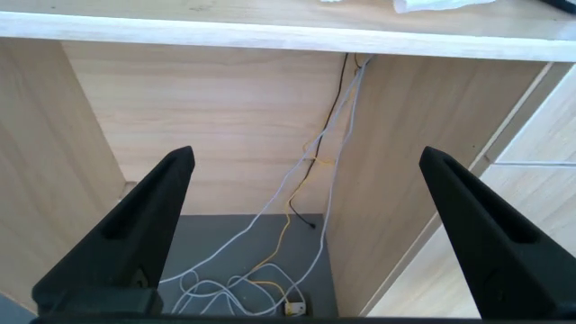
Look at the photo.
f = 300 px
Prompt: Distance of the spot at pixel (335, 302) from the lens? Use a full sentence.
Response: The distance from the camera to the spot at pixel (335, 302) is 103.0 cm.

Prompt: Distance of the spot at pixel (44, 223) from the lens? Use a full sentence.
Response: The distance from the camera to the spot at pixel (44, 223) is 66.4 cm.

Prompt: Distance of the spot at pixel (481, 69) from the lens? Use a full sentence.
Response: The distance from the camera to the spot at pixel (481, 69) is 38.6 cm.

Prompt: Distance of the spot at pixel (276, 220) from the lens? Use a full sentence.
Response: The distance from the camera to the spot at pixel (276, 220) is 120.7 cm.

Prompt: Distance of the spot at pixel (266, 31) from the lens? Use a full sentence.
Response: The distance from the camera to the spot at pixel (266, 31) is 21.0 cm.

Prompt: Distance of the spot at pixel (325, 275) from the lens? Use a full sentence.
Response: The distance from the camera to the spot at pixel (325, 275) is 108.3 cm.

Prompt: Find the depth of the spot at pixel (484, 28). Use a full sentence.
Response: The range from the camera to the spot at pixel (484, 28) is 23.1 cm.

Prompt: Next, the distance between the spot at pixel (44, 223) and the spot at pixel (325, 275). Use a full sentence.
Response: As the crow flies, the spot at pixel (44, 223) to the spot at pixel (325, 275) is 82.7 cm.

